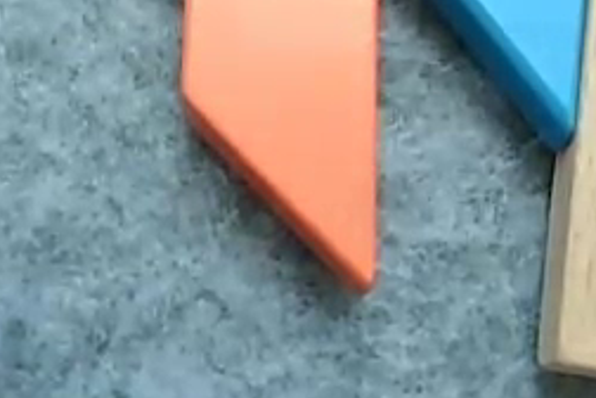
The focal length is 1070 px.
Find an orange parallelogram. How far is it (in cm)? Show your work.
Pixel: (280, 10)
Opposite edges: (185, 22), (377, 22)
Span in the image = 377 - 185 = 192 px
Physical span ≈ 2.4 cm
Distance from the camera = focal length * physical span / span in the image = 1070 * 2.4 / 192 = 13.4 cm
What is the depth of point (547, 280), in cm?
13.8
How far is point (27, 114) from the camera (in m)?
0.143
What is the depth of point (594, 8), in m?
0.139
